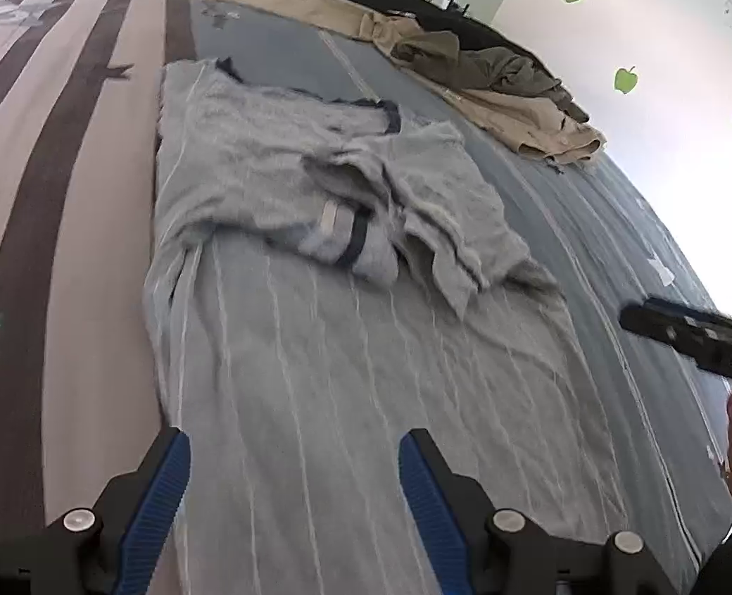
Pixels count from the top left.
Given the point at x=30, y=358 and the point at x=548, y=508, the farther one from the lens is the point at x=548, y=508.
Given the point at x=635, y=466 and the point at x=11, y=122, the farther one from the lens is the point at x=635, y=466.
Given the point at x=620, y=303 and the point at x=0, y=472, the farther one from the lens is the point at x=620, y=303.
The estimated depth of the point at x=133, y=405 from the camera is 18.4cm.
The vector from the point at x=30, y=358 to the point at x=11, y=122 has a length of 24.8cm.
